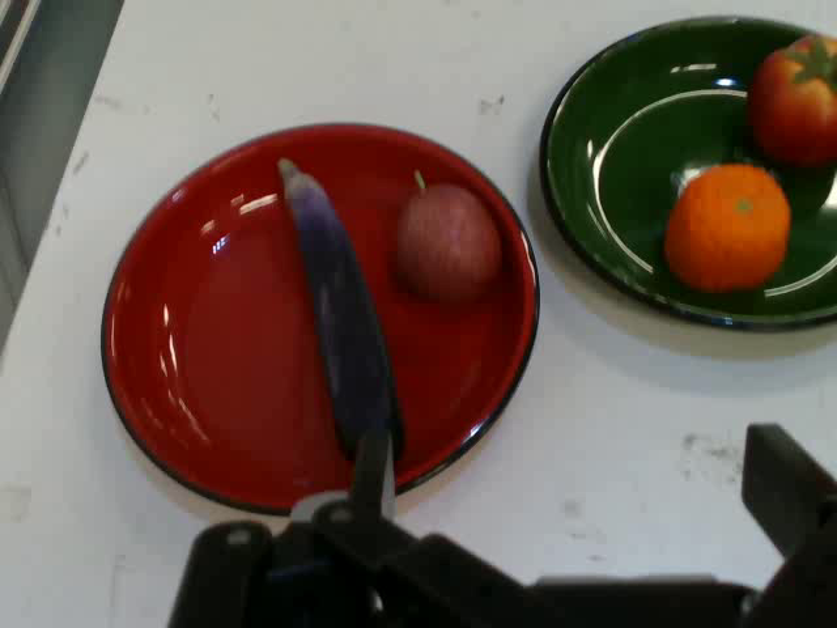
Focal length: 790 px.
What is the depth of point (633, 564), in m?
0.389
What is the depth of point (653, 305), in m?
0.426
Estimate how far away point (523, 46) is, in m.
0.556
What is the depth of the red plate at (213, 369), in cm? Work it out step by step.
Actual size ≈ 24.0 cm
Opposite edges: (104, 355), (536, 274)
Apparent size = sqrt((536 - 104)^2 + (355 - 274)^2) = 440 px
Depth = focal length * actual size / apparent size = 790 * 24.0 / 440 = 43.1 cm
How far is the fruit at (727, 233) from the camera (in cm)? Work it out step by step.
Actual size ≈ 6.9 cm
Opposite edges: (718, 292), (738, 165)
Apparent size = sqrt((738 - 718)^2 + (292 - 165)^2) = 129 px
Depth = focal length * actual size / apparent size = 790 * 6.9 / 129 = 42.3 cm
